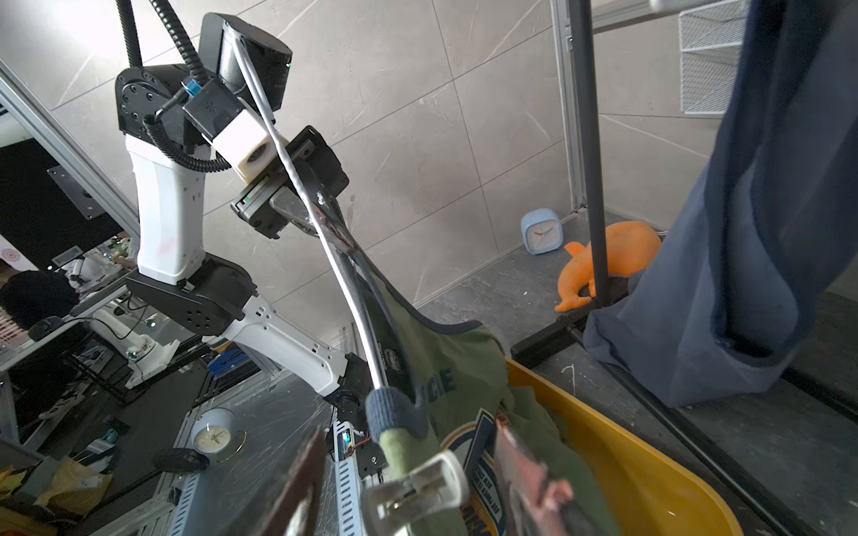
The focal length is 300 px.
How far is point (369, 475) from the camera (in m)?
0.52
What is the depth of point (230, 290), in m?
0.43
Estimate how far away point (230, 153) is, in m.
0.20
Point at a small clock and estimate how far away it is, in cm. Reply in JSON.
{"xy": [540, 222], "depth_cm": 73.8}
